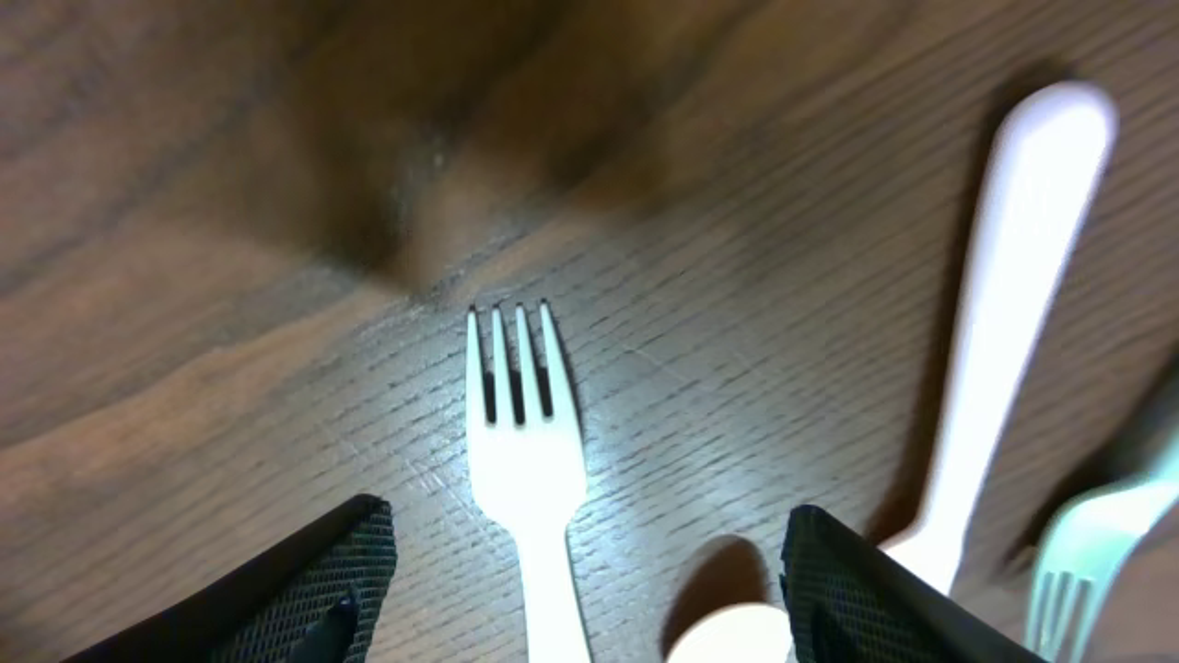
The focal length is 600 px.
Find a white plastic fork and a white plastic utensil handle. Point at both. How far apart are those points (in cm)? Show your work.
White plastic fork: at (525, 452), depth ≈ 14.2 cm
White plastic utensil handle: at (1004, 332), depth ≈ 13.7 cm
Offset in the image plane ≈ 11.4 cm
Depth offset = 14.2 - 13.7 = 0.5 cm
Total distance = √(offset in the image plane² + depth offset²) = √(11.4² + 0.5²) = 11.4 cm
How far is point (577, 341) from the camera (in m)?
0.135
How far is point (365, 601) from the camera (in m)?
0.097
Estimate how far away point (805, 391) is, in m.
0.143
